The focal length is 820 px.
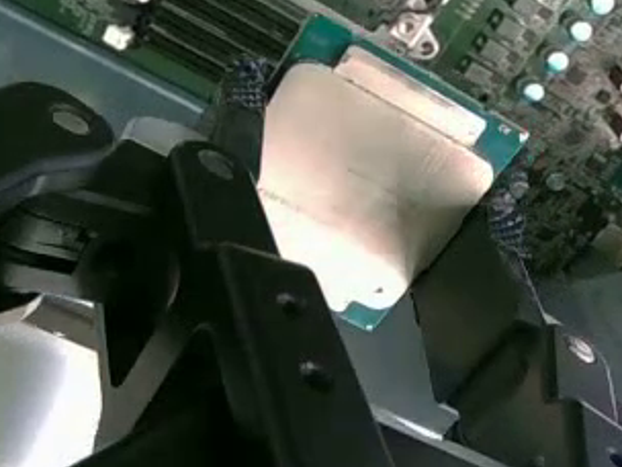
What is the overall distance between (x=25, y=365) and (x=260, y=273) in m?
0.323

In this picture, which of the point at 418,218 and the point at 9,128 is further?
the point at 418,218

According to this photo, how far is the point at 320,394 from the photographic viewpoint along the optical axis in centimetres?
7.7

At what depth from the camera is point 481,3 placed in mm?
308

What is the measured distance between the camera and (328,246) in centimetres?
15.3

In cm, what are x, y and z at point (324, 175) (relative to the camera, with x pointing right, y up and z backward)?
(0.2, 1.0, -14.5)

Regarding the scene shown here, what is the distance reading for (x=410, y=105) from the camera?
0.455 feet

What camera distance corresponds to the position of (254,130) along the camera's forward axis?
12.8cm

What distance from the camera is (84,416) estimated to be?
0.387m

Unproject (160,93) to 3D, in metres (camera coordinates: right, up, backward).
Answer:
(-0.059, 0.055, -0.319)

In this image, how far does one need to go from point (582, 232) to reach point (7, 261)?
30.4 cm

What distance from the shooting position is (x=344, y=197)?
14.7cm

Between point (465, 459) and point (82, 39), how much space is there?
0.268m

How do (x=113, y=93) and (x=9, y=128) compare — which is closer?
(x=9, y=128)

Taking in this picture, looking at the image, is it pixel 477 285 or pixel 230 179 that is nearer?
pixel 230 179

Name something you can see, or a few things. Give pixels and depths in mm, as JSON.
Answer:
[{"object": "cpu", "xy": [369, 185], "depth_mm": 146}]

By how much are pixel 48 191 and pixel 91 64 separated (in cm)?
22.7

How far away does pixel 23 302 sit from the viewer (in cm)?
10.1
